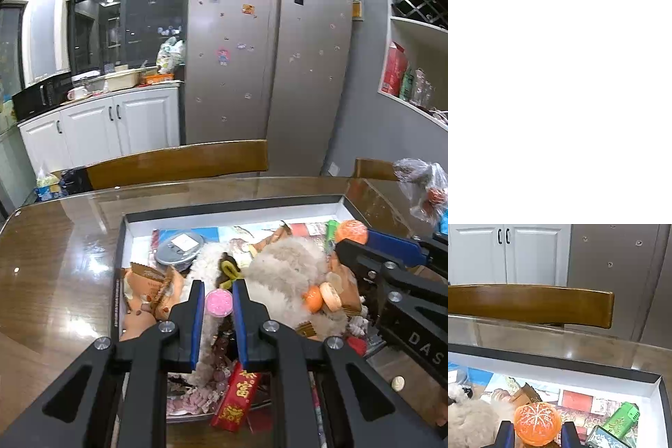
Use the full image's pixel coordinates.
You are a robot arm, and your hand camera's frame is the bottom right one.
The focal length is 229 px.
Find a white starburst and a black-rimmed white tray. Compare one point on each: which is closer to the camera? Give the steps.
White starburst: pixel (538, 423), depth: about 11.5 cm
Black-rimmed white tray: pixel (541, 357), depth: about 25.9 cm
Depths: 11.5 < 25.9
Closer: white starburst
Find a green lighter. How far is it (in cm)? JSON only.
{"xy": [622, 419], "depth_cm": 21.7}
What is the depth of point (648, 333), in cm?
113.9
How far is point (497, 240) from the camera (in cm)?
138.7
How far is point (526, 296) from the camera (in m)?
0.46
